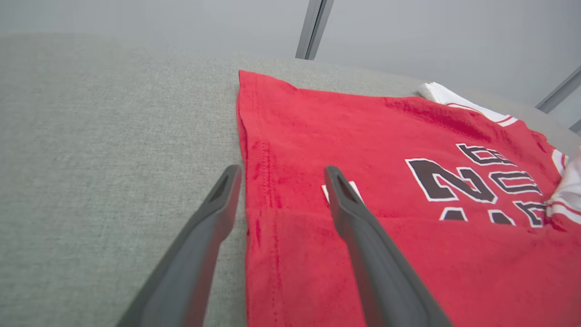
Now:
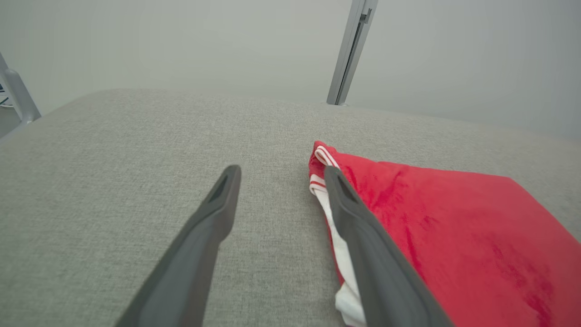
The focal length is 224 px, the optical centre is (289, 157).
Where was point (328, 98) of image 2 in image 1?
[298, 52]
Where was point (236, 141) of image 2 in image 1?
[186, 98]
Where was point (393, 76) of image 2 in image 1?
[365, 32]
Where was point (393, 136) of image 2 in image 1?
[369, 95]
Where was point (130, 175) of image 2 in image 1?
[39, 145]
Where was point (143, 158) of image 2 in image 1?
[58, 121]
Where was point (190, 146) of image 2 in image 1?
[125, 105]
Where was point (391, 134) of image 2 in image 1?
[367, 92]
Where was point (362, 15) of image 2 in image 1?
out of view
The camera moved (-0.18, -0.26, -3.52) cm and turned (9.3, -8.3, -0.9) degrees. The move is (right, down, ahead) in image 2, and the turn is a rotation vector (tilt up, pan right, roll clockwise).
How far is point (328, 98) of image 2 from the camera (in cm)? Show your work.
Same point in image 1: (298, 52)
Lens distortion: small
Corrected for the turn = (298, 52) rotated by (-9.3, 8.3, 0.9) degrees = (331, 93)
Shift in y = 93 − 98 = -5 px, too small to triangulate
Depth by eye ≈ 69.6 cm
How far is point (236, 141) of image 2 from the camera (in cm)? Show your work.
Same point in image 1: (186, 98)
Lens distortion: small
Corrected for the turn = (186, 98) rotated by (-9.3, 8.3, 0.9) degrees = (226, 136)
Shift in x = 226 − 236 = -10 px
Pixels from centre = 226 − 289 = -63 px
Depth = (focal length × move right − pixels from centre × move ahead) / shift = (224 × (-0.18) − (-63) × (-3.52)) / (-10) = (-40.32 − 221.76) / (-10) = -262.08 / (-10) = 26.2 cm
